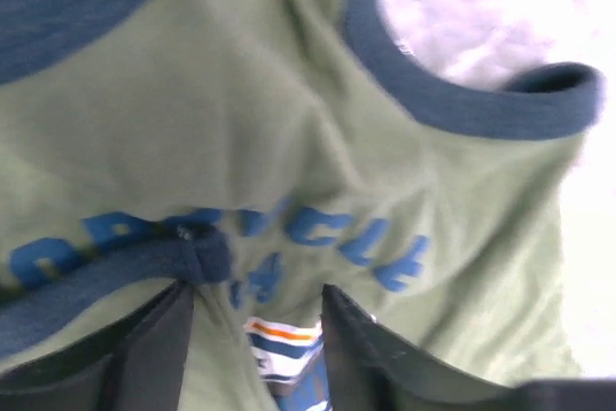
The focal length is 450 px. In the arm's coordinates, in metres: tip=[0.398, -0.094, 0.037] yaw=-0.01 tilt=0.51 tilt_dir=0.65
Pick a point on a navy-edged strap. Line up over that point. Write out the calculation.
Navy-edged strap: pixel (552, 102)
Spot straight below the gripper: (238, 263)
Gap right in the image: about 0.103 m
Gap up in the image: about 0.054 m
Image right, in the arm's axes = (cos(yaw), sin(yaw)) = (cos(-0.01), sin(-0.01)) = (1.000, -0.010)
Image up, in the arm's axes = (-sin(yaw), cos(yaw)) = (0.010, 1.000)
Move = gap right * image right + gap up * image up = 0.103 * (1.000, -0.010) + 0.054 * (0.010, 1.000) = (0.104, 0.053) m
Goal = tip + move = (0.398, -0.094) + (0.104, 0.053) = (0.502, -0.041) m
Length of the move = sqrt(0.104^2 + 0.053^2) = 0.117 m
Already lined up (within 0.02 m)? 0.117 >= 0.02, so no
